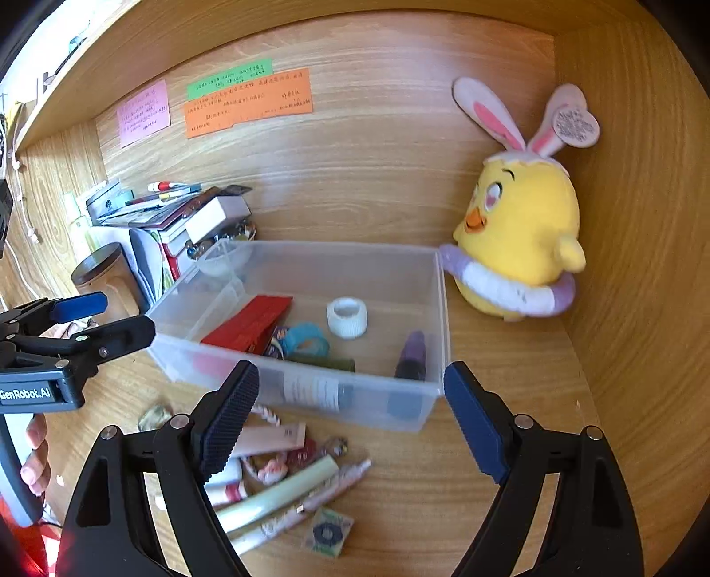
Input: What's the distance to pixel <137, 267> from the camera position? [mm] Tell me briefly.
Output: The z-distance from the camera to pixel <137, 267> is 286 millimetres.
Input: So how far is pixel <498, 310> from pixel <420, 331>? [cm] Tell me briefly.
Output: Pixel <420, 331> lies at a distance from pixel <498, 310> of about 8.5 centimetres.
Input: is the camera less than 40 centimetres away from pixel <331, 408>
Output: Yes.
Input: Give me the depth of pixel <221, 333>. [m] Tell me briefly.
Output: The camera is separated from pixel <221, 333> by 0.253 metres.
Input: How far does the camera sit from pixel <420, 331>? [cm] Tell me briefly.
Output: Measured from the camera, pixel <420, 331> is 25.4 centimetres away.
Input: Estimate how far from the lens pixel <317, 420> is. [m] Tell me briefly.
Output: Relative to the camera, pixel <317, 420> sits at a depth of 0.206 metres.
